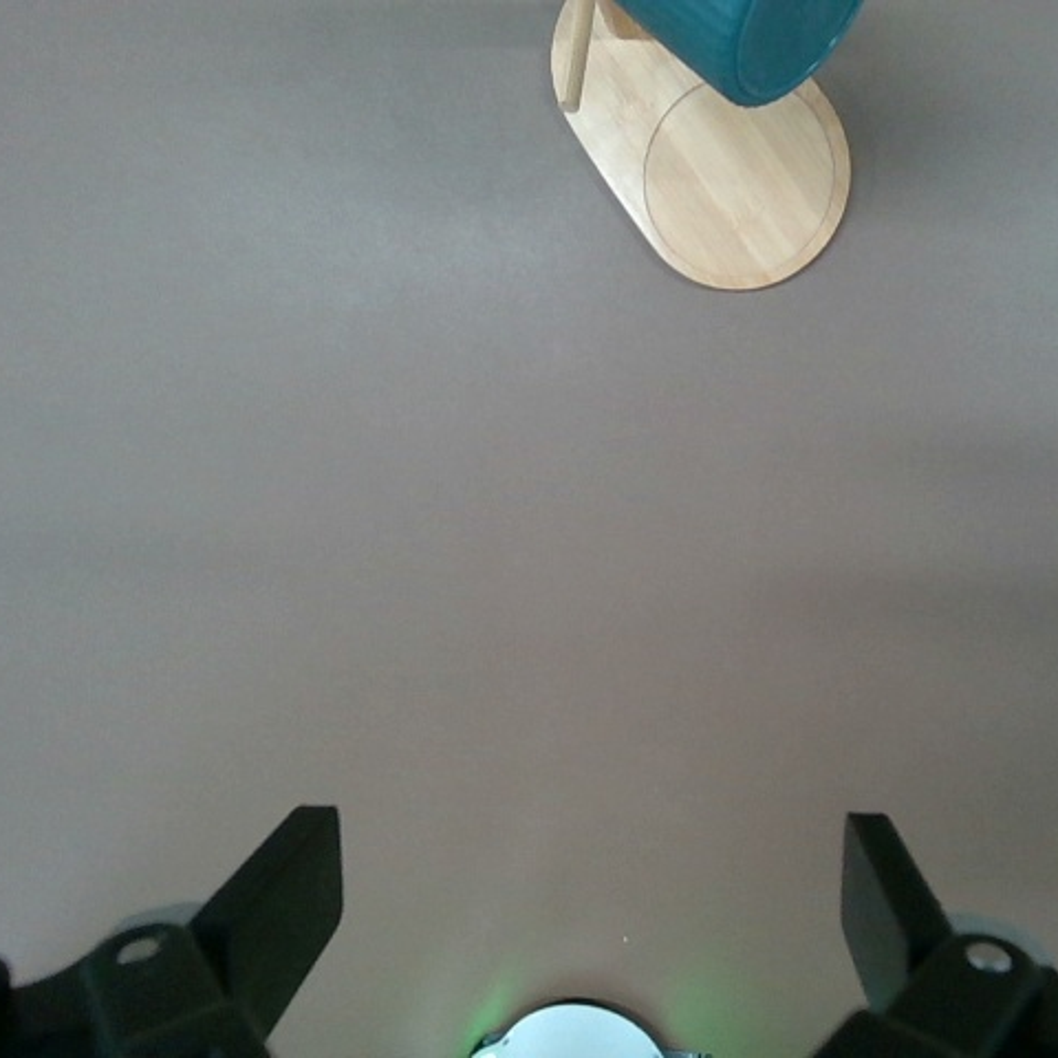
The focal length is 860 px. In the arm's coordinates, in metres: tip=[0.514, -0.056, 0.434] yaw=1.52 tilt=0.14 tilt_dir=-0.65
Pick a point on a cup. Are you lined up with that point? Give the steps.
Cup: at (757, 45)
Spot straight below the gripper: (683, 499)
Offset right in the image ≈ 0.038 m
Offset up in the image ≈ 0.199 m
Image right, in the arm's axes = (cos(yaw), sin(yaw)) = (cos(1.52), sin(1.52)) = (0.051, 0.999)
Image up, in the arm's axes = (-sin(yaw), cos(yaw)) = (-0.999, 0.051)
Move = offset right * image right + offset up * image up = 0.038 * (0.051, 0.999) + 0.199 * (-0.999, 0.051) = (-0.197, 0.048) m
Goal = tip + move = (0.514, -0.056) + (-0.197, 0.048) = (0.317, -0.008) m
Length of the move = sqrt((-0.197)^2 + 0.048^2) = 0.203 m
Lined up (within 0.02 m)? 0.203 >= 0.02, so no
